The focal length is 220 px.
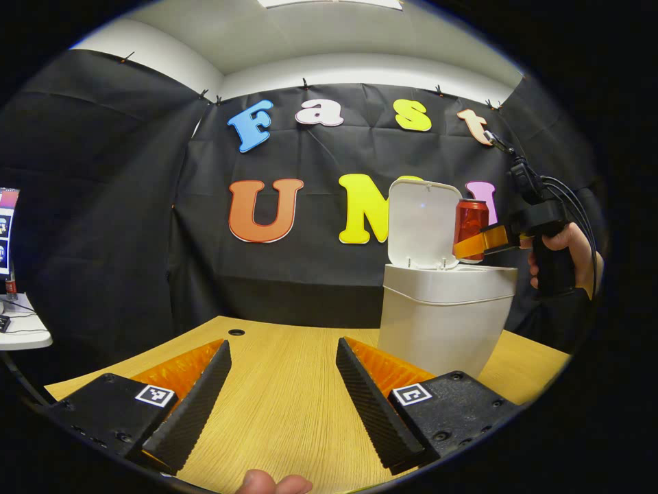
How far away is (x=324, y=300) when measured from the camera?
75.7 cm

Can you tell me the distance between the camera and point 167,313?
664mm

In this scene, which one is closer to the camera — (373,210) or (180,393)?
(180,393)

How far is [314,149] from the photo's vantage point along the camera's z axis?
838 millimetres

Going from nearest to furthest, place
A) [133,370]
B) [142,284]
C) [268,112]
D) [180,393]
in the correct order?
1. [180,393]
2. [133,370]
3. [142,284]
4. [268,112]

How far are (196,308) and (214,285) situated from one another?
15.2cm

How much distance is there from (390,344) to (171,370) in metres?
0.33

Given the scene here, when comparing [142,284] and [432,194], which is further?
[142,284]

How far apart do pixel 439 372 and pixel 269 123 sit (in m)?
1.12

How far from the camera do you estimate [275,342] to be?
56.0 centimetres

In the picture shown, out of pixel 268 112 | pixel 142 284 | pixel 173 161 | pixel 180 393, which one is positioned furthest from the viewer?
pixel 268 112

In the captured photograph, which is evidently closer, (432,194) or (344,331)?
(432,194)

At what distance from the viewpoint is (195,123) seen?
76.4cm

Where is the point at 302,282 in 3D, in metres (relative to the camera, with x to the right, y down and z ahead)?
(-0.092, 0.143, 0.765)

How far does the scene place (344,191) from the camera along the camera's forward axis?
81.8cm

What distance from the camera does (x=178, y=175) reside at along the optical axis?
2.380 feet

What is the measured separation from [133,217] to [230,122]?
69.3 cm

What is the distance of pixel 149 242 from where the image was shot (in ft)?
1.98

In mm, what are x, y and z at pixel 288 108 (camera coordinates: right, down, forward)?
(-157, -762, 846)

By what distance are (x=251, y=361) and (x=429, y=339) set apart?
397mm

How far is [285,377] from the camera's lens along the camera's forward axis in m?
0.37

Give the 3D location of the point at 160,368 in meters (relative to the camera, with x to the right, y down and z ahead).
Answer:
(-0.084, 0.074, 0.072)

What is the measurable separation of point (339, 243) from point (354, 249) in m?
0.06
